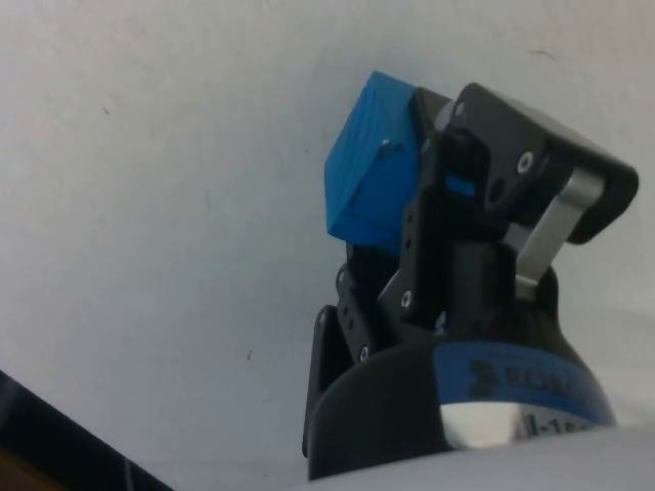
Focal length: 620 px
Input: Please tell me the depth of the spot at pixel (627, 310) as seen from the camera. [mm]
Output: 472
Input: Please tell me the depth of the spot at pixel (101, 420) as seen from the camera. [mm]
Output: 638
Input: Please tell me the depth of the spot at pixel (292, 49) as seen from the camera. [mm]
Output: 350
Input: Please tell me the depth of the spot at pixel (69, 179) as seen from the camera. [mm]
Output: 426
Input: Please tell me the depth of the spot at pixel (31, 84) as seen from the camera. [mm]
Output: 378
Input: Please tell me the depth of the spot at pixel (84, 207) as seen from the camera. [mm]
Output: 442
